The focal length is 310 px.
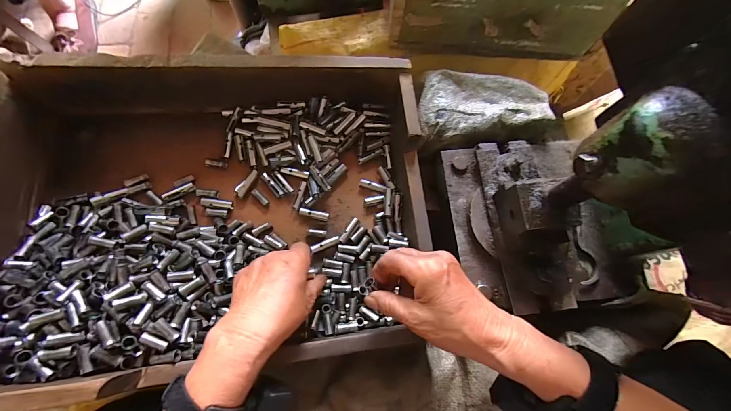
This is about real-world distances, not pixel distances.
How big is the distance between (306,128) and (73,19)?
43.93 inches

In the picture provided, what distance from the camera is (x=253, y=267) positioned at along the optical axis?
0.315 metres

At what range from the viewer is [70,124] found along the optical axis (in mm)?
411

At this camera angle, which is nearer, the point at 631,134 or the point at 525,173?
the point at 631,134

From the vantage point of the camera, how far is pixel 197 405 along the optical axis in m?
0.231

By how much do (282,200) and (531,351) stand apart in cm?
31.2

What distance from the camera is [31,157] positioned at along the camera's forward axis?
0.356 metres

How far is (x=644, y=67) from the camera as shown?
206 mm

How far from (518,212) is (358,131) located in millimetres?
228

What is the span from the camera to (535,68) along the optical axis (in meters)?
0.617

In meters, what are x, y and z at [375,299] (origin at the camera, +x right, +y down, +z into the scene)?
(0.009, 0.089, 0.294)

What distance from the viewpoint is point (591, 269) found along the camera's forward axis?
37.9cm

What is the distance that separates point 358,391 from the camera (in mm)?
354

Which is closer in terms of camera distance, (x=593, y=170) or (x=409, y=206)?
(x=593, y=170)

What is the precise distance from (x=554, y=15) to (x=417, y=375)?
1.743 feet

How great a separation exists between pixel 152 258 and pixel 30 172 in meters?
0.185

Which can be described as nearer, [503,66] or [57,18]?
[503,66]

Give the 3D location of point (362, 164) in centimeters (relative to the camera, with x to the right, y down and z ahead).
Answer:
(-0.4, -5.8, 43.5)

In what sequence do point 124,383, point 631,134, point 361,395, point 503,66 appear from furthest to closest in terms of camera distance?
1. point 503,66
2. point 361,395
3. point 124,383
4. point 631,134

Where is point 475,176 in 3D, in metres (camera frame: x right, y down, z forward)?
(0.144, -0.038, 0.410)

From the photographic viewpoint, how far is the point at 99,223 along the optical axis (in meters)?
0.347

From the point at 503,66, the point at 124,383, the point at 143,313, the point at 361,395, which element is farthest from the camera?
the point at 503,66

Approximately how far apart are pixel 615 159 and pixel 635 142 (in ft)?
0.053
